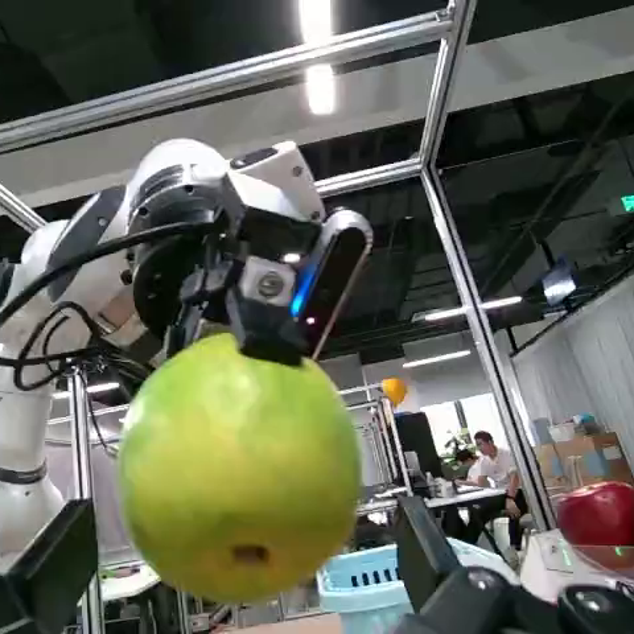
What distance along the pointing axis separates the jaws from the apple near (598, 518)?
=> In the pointing direction, the distance still to close between the jaws and the apple near (598, 518) is 0.289 m.
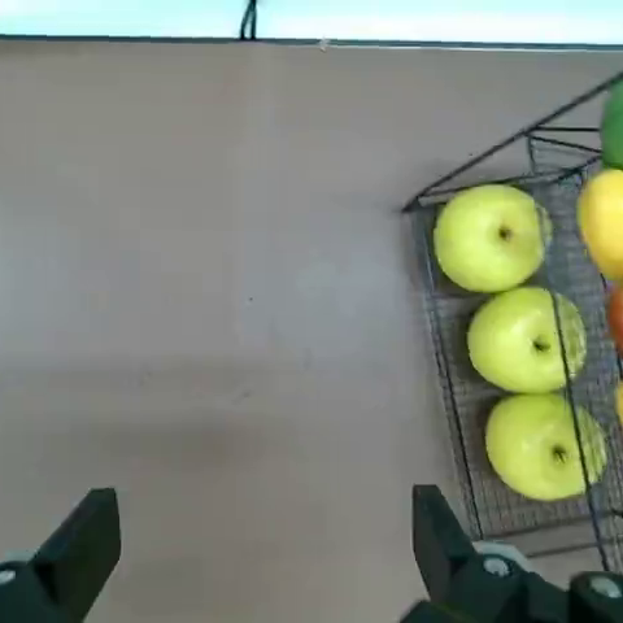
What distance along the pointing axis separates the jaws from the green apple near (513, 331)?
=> In the pointing direction, the distance still to close between the jaws and the green apple near (513, 331) is 0.338 m.
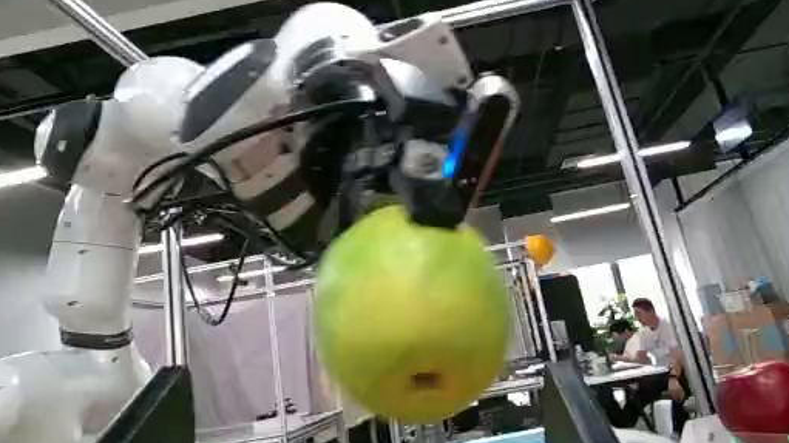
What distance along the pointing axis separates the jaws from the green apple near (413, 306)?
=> In the pointing direction, the distance still to close between the jaws and the green apple near (413, 306) is 0.069 m.
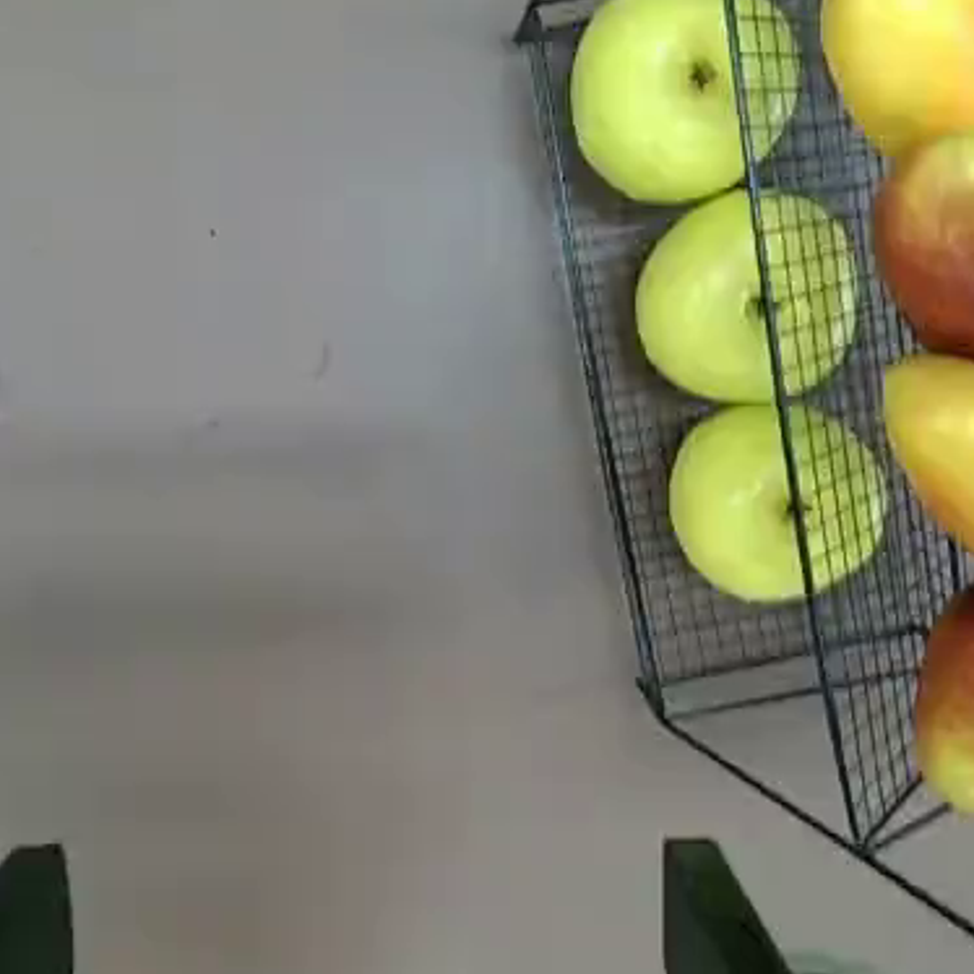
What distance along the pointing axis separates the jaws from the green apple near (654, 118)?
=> In the pointing direction, the distance still to close between the jaws and the green apple near (654, 118) is 0.353 m.
